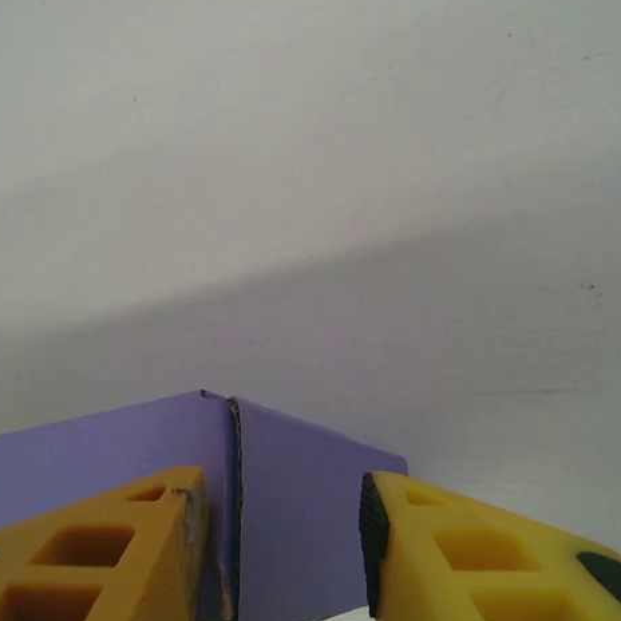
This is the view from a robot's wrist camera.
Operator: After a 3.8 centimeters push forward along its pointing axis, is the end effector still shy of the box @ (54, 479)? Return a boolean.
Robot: false
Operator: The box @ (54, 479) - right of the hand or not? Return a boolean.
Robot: false
